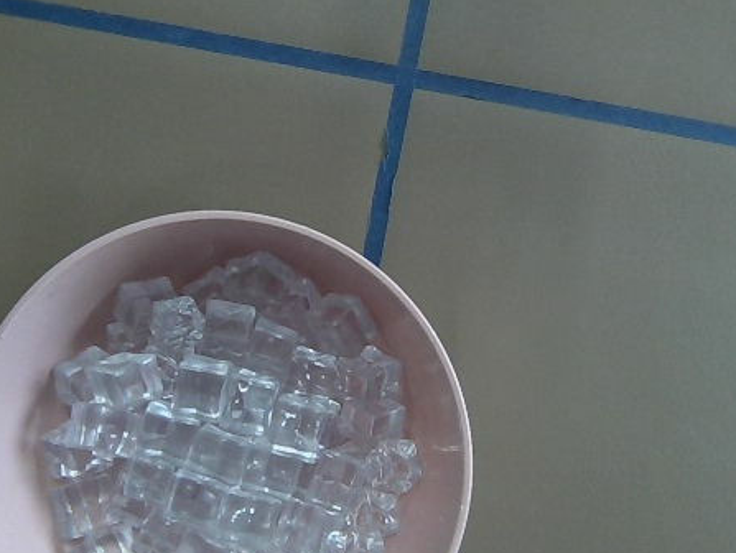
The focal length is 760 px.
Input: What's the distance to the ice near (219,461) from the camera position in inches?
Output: 13.1in or so.
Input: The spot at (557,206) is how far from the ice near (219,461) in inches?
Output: Just about 8.5in.
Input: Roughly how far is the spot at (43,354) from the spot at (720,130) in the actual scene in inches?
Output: That's roughly 14.0in.
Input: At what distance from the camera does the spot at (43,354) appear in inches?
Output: Around 12.9in.
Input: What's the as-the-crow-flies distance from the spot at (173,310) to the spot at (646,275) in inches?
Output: Around 9.5in, point to point.
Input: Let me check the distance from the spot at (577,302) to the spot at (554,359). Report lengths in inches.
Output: Straight line: 1.3in.
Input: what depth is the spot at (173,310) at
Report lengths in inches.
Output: 13.4in, roughly.
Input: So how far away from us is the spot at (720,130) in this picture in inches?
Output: 16.2in or so.
